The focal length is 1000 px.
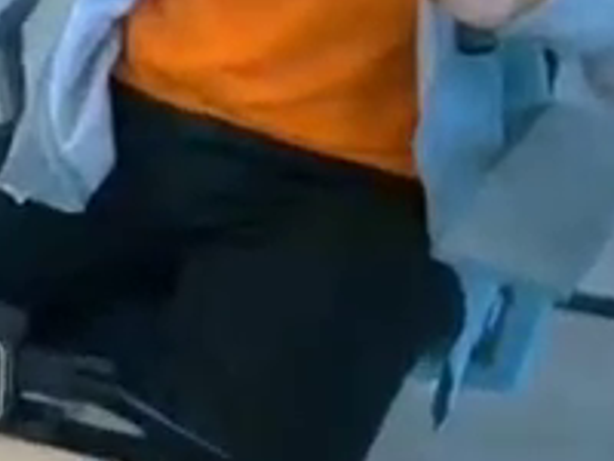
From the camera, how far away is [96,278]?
0.874 meters

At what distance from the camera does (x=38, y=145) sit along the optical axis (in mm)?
857

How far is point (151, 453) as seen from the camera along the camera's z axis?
0.413 metres

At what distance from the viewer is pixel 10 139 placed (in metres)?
0.929

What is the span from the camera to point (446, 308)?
872mm

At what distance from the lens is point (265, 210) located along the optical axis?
854 millimetres

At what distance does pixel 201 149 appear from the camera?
0.861 metres

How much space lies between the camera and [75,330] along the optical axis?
34.54 inches

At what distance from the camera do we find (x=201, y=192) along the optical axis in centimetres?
85.9
